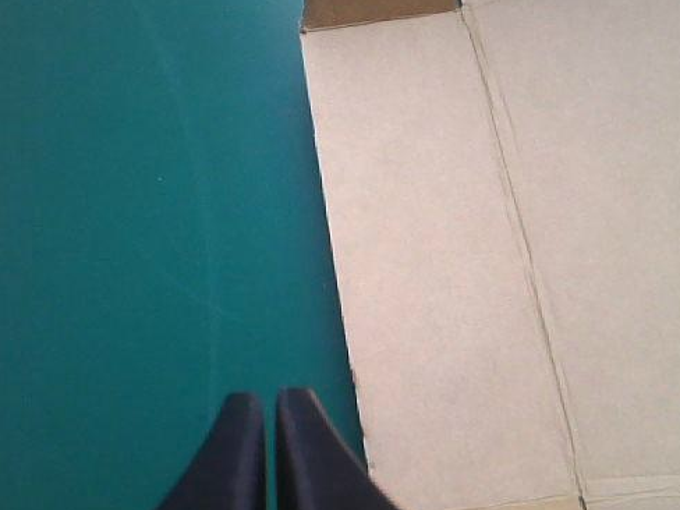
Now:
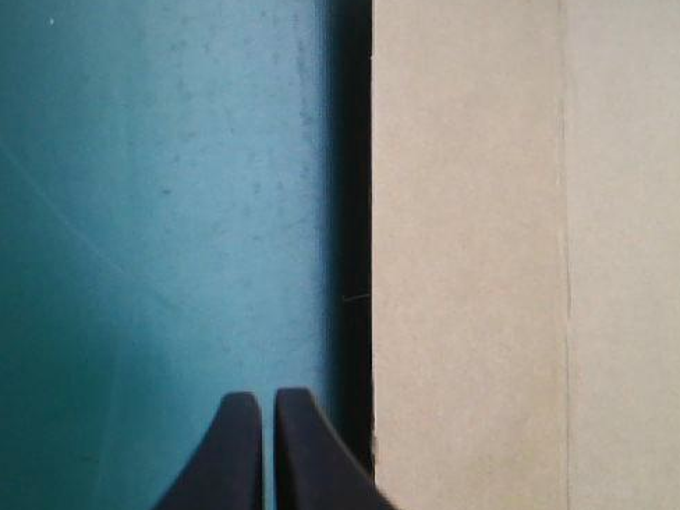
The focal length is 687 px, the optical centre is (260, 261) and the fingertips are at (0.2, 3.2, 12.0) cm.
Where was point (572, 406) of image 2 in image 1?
[547, 333]
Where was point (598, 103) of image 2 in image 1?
[524, 104]
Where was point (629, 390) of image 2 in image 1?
[606, 312]
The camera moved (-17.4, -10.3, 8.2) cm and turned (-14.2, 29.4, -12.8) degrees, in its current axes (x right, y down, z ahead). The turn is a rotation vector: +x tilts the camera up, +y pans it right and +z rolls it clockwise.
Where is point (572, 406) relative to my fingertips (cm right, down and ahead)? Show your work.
Match in image 1: (547, 333)
Lens distortion: small
With the camera's turn undone = (547, 333) rotated by (14.2, -29.4, 12.8) degrees = (177, 180)
Parallax in x = 177 - 572 = -395 px
Pixels from centre = 177 - 260 = -83 px
Depth = (focal length * move right - pixels from centre * move ahead) / parallax = (687 * (-17.4) - (-83) * 8.2) / (-395) = (-11953.8 - (-680.6)) / (-395) = -11273.2 / (-395) = 28.5 cm
Right of the camera ≈ 12.8 cm
Down from the camera ≈ 6.0 cm
From the fingertips = (right, down, depth) - fingertips = (12.8, 6.0, 28.5) - (0.2, 3.2, 12.0) = (12.6, 2.8, 16.5) cm
Between the fingers? no
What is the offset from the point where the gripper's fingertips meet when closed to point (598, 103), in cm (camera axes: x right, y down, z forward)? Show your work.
Match in image 1: (524, 104)
Lens distortion: small
With the camera's turn undone = (524, 104) rotated by (14.2, -29.4, 12.8) degrees = (214, -47)
Parallax in x = 214 - 598 = -384 px
Pixels from centre = 214 - 260 = -46 px
Depth = (focal length * move right - pixels from centre * move ahead) / parallax = (687 * (-17.4) - (-46) * 8.2) / (-384) = (-11953.8 - (-377.2)) / (-384) = -11576.6 / (-384) = 30.1 cm
Right of the camera ≈ 14.7 cm
Down from the camera ≈ -6.9 cm
From the fingertips = (right, down, depth) - fingertips = (14.7, -6.9, 30.1) - (0.2, 3.2, 12.0) = (14.5, -10.1, 18.1) cm
Between the fingers? no
